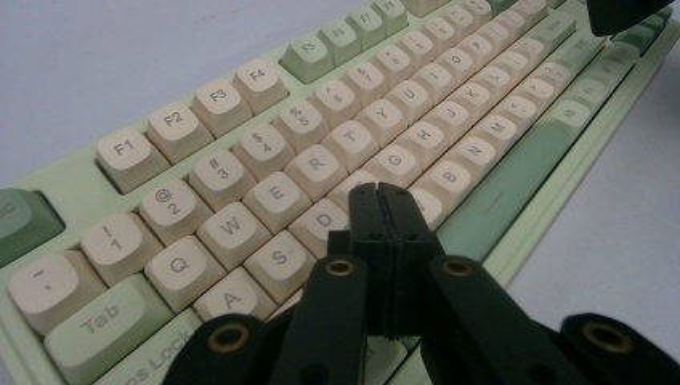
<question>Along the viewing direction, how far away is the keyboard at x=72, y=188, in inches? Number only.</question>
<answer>4.6</answer>
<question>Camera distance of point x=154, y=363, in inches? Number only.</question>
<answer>3.6</answer>
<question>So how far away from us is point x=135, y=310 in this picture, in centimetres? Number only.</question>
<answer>9.6</answer>
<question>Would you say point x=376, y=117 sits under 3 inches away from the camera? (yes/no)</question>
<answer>No.</answer>
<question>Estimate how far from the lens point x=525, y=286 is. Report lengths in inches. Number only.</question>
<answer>5.6</answer>
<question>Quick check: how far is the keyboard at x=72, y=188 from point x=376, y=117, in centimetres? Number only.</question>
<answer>11.3</answer>
